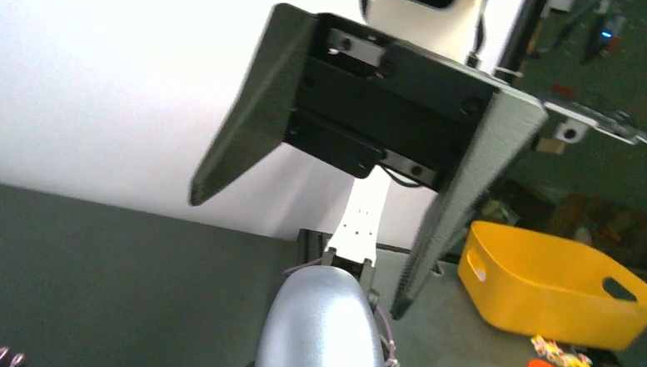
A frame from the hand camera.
the spot at pixel (539, 159) vs the spot at pixel (309, 40) depth delta: 247.6 cm
nearest to cam (the spot at pixel (638, 240)|the spot at pixel (141, 5)): The spot at pixel (141, 5)
the spot at pixel (644, 252) range from camera: 290.3 cm
